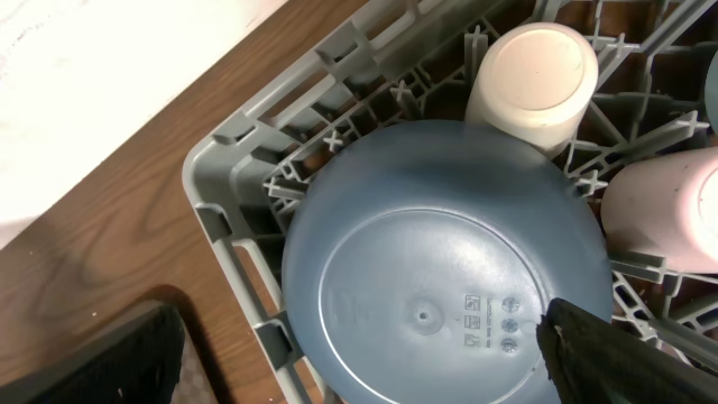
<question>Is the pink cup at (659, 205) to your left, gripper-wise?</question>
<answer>No.</answer>
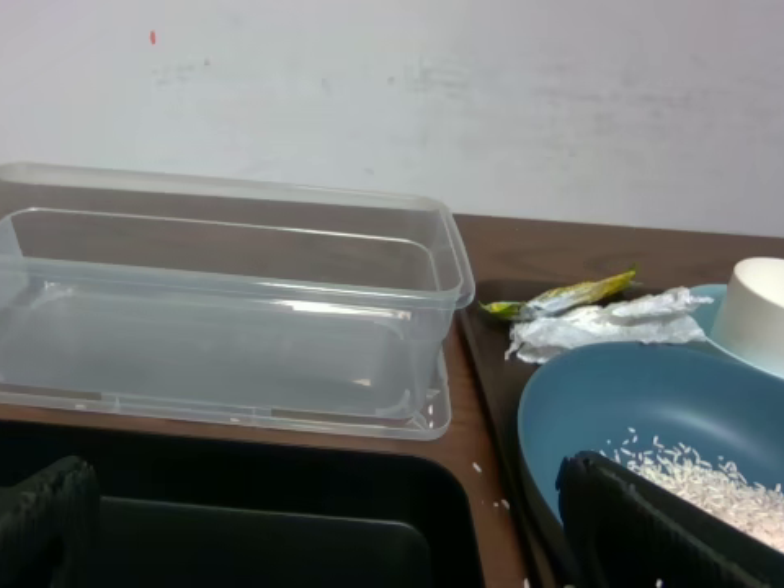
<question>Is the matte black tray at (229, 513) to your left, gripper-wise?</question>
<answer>Yes.</answer>
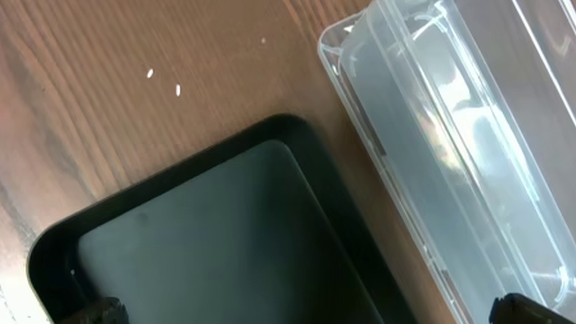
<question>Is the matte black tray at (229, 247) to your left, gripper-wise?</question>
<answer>Yes.</answer>
